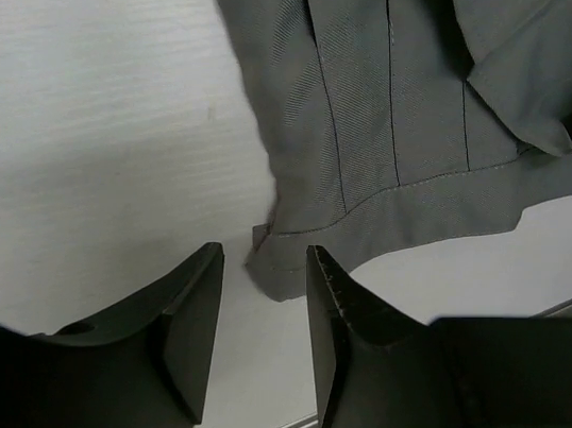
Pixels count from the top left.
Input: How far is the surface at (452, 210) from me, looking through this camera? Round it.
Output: 25 cm
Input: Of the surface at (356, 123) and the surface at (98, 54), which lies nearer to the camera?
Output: The surface at (98, 54)
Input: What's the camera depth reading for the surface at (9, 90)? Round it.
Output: 15 cm
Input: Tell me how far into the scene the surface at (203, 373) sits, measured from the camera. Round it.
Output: 12 cm
